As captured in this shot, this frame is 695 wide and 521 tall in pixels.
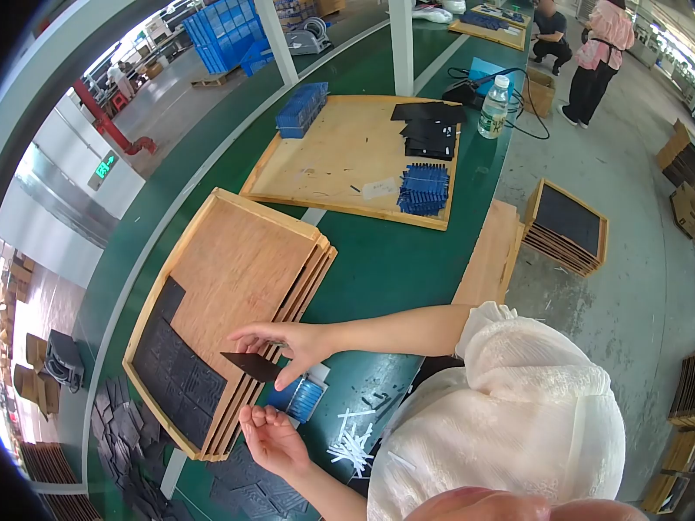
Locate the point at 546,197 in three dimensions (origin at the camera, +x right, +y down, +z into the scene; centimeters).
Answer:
(95.7, -31.0, 100.4)

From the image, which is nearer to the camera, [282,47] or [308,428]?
[308,428]

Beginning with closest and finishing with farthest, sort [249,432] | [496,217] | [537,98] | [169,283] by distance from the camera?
[249,432] < [169,283] < [496,217] < [537,98]

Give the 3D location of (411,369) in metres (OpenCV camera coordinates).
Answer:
(0.103, 0.181, 0.407)

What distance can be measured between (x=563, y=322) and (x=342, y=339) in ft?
4.054

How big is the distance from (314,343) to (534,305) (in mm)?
1161

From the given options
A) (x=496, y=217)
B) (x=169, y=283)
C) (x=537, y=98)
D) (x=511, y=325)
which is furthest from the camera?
(x=537, y=98)

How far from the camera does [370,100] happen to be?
25.75 inches

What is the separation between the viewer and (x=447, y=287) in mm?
441

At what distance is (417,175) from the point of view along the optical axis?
0.509 metres

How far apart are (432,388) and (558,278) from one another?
1068mm

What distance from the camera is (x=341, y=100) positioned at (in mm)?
680

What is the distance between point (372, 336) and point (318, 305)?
0.457 feet

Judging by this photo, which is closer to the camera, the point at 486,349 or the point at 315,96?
the point at 486,349

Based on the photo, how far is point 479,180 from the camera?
515 mm

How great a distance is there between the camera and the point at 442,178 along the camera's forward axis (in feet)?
1.614

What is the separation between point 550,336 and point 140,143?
10.176 ft

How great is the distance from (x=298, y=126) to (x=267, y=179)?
0.520ft

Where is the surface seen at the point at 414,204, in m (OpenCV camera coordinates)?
(0.126, -0.106, 0.489)

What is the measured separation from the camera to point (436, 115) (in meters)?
0.571

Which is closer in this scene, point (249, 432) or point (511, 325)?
point (511, 325)

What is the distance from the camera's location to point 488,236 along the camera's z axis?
33.87 inches

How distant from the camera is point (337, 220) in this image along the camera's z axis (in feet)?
1.737
